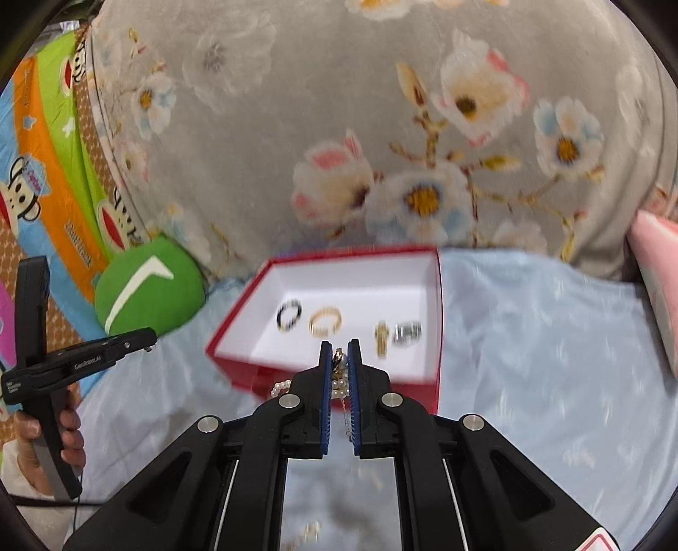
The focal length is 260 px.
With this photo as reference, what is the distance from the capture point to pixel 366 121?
371 millimetres

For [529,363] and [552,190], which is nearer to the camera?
[529,363]

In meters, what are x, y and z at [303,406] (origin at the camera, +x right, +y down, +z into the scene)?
(-0.011, 0.037, 0.075)

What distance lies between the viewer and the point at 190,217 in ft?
1.875

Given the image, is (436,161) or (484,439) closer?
(484,439)

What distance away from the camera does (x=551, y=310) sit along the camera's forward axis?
0.348 m

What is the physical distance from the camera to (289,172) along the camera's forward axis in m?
0.465

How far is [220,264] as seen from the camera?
67.0 centimetres

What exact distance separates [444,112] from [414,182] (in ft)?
0.470

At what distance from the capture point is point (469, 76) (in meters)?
0.273

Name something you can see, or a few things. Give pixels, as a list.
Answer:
- pink cushion (657, 276)

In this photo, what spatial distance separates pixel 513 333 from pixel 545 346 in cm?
6.3

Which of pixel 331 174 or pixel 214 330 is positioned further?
pixel 214 330

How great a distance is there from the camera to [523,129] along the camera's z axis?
11.86 inches

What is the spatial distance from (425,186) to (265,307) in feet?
1.245

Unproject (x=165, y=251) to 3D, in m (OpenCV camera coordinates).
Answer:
(-0.506, -0.098, 0.630)

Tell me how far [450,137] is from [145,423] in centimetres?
73.1

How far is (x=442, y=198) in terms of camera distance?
44.0cm
